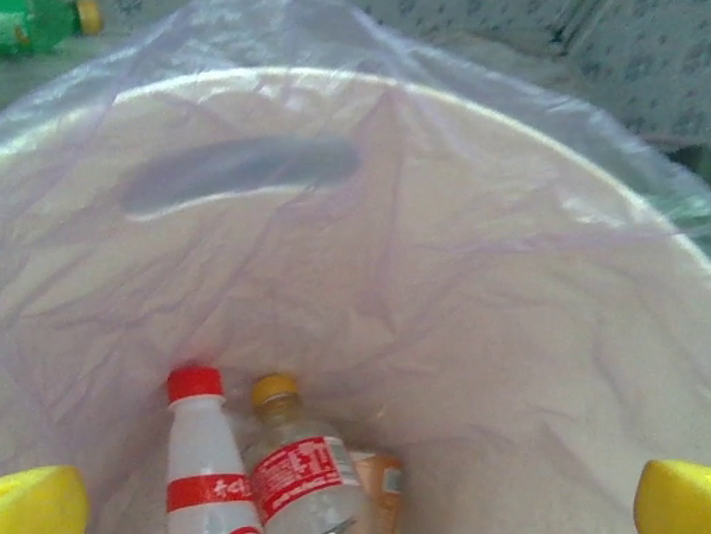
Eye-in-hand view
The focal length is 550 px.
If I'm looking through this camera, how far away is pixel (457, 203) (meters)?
About 0.206 m.
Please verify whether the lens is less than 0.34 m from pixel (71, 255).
Yes.
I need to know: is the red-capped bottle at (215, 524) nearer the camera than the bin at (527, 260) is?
No.
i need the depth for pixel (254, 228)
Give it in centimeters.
About 22.1 cm.
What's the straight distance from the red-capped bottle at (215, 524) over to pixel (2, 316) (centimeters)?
About 15.1 cm.
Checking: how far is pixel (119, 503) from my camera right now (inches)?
About 13.8 in.
